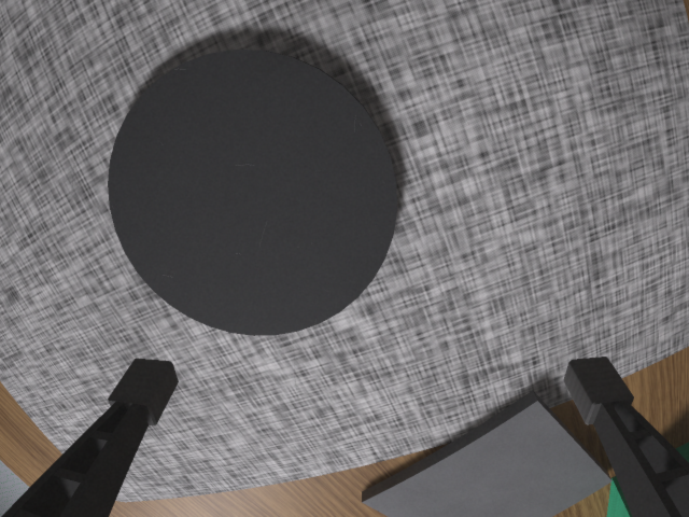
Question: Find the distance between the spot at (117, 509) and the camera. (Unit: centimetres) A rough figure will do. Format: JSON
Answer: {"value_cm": 22}

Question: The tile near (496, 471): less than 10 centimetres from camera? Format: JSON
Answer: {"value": false}

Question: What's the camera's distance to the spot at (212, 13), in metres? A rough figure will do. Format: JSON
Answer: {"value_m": 0.11}

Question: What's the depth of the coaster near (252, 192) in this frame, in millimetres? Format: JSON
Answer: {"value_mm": 128}

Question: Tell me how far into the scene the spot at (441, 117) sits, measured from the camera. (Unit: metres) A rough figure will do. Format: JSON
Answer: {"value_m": 0.12}

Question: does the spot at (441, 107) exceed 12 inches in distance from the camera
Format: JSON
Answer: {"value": false}

